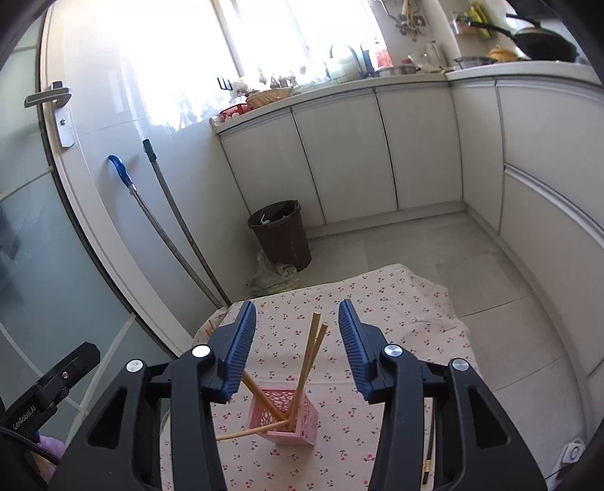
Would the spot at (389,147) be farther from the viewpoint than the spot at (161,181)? Yes.
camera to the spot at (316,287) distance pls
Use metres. Looks like 0.603 metres.
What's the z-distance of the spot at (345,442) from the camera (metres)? The depth is 0.261 metres.
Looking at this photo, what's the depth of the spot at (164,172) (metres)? Its depth is about 0.692 metres.
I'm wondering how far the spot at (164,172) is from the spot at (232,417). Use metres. I get 0.767 metres.
